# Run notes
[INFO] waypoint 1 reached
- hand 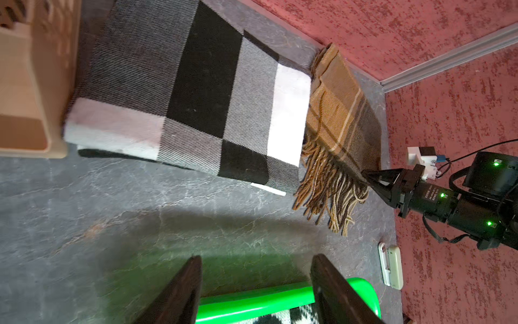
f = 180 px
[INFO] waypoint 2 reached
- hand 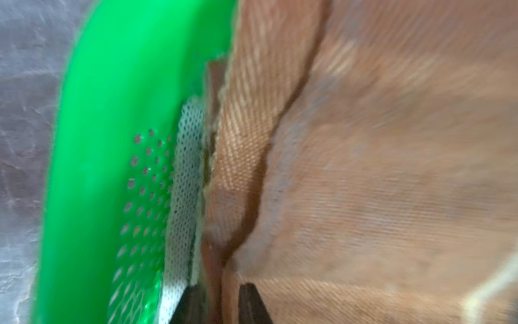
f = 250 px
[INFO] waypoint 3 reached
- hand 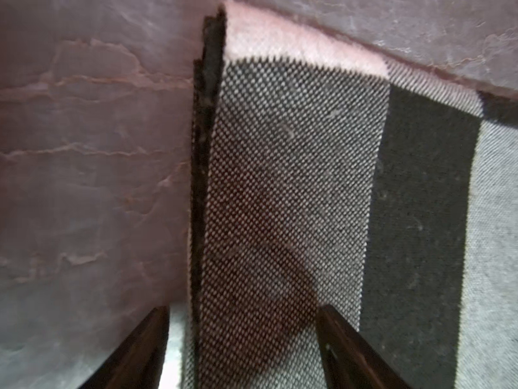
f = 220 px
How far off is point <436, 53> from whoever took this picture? Around 6 in
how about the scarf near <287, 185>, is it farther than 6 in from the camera No
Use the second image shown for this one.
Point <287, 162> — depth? Around 4 in
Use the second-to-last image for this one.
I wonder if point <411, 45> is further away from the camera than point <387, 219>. No
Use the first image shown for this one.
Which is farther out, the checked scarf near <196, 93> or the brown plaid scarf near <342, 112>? The brown plaid scarf
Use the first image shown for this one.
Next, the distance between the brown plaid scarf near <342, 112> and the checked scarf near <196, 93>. Around 13 in
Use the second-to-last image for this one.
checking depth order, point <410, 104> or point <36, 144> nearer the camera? Point <410, 104>
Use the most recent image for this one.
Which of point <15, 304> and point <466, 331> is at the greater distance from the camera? Point <466, 331>
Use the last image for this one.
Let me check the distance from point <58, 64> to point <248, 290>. Around 4 in
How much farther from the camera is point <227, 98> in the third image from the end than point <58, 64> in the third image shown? 8 in
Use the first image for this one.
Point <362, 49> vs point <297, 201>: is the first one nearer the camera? No
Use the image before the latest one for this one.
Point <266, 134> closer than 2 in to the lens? No
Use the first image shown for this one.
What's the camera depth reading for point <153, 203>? Around 9 in
